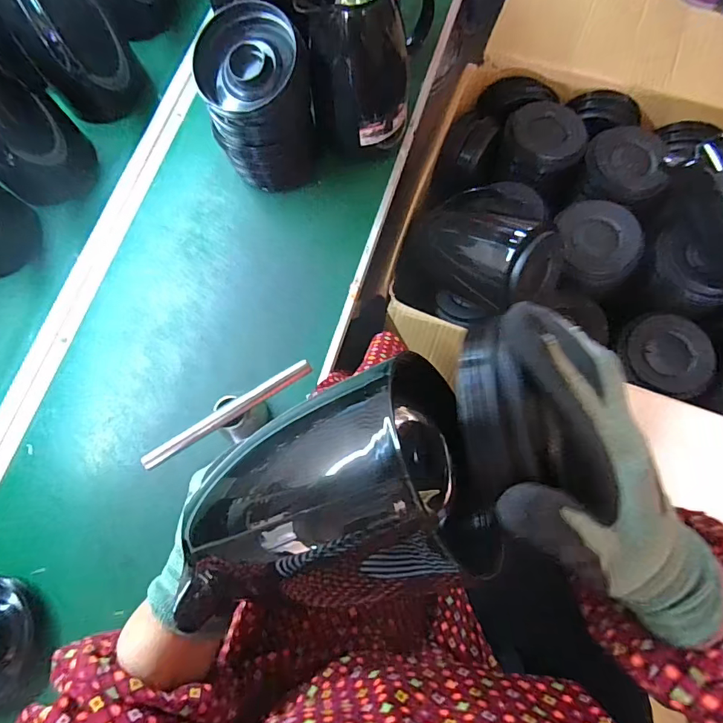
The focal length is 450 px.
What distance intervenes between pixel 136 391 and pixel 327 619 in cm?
35.9

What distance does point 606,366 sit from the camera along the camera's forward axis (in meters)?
0.248

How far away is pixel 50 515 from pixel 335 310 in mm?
416

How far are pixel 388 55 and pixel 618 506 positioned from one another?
0.530 metres

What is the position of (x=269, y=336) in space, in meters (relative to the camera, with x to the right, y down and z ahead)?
(-0.119, -0.033, 0.571)

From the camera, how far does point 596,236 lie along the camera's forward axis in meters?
0.630

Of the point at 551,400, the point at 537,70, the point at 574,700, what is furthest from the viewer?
the point at 537,70

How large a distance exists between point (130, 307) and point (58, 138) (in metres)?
0.267

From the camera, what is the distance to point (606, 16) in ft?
2.315

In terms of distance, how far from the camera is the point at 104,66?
0.634 meters

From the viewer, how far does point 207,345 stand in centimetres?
57.5

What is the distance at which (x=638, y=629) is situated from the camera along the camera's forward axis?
0.892 ft

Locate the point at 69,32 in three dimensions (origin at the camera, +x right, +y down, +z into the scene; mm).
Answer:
(-386, -435, 577)

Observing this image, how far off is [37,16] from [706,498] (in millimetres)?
987

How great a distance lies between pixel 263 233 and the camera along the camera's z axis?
0.612m

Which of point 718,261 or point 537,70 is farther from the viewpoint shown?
point 537,70

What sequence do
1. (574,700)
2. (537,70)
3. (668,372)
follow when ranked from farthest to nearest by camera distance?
1. (537,70)
2. (668,372)
3. (574,700)

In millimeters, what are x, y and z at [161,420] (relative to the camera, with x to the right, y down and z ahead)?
(-248, 72, 556)

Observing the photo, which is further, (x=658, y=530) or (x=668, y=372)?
(x=668, y=372)

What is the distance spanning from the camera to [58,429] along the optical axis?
0.556 metres

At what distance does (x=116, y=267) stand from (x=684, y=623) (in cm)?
67.4

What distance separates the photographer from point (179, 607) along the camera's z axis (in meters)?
0.284
